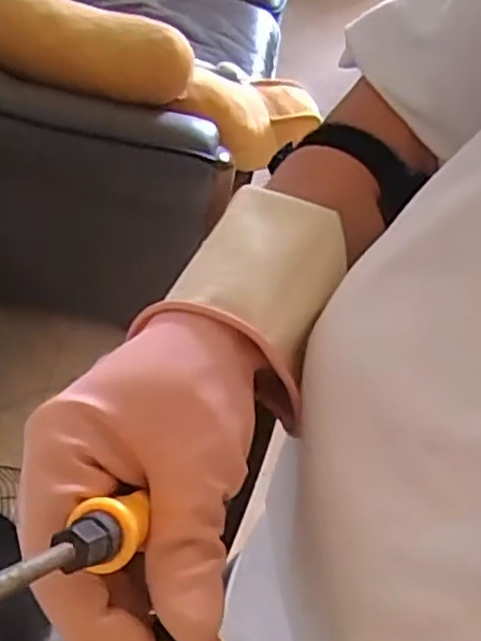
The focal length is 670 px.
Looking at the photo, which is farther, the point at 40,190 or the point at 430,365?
the point at 40,190

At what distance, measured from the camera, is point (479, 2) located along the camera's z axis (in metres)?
0.272

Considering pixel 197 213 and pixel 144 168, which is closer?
pixel 144 168

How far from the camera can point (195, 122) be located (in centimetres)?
97.1

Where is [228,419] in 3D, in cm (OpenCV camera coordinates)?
(-0.4, 3.1, 21.0)

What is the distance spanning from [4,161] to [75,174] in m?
0.099

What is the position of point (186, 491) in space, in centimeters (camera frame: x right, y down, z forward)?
(-1.6, 5.1, 19.7)

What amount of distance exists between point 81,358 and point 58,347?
54 mm

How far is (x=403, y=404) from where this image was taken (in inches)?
7.84

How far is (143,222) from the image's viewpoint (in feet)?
3.573

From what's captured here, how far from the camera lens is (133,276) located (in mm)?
1240

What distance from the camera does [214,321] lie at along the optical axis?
0.230 m

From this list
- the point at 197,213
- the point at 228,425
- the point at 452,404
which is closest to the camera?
the point at 452,404

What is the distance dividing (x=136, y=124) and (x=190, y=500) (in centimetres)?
80.3

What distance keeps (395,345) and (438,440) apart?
32mm

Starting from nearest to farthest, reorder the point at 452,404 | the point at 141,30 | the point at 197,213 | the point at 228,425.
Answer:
the point at 452,404
the point at 228,425
the point at 141,30
the point at 197,213

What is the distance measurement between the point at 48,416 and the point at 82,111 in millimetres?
782

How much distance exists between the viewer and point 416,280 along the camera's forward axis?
0.203 m

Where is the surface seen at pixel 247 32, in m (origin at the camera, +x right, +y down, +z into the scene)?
(0.009, -0.609, 1.490)

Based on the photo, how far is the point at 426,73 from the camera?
29.1cm

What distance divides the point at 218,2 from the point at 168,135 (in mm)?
725

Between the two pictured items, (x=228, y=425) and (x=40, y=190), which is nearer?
(x=228, y=425)

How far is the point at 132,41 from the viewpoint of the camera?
918mm
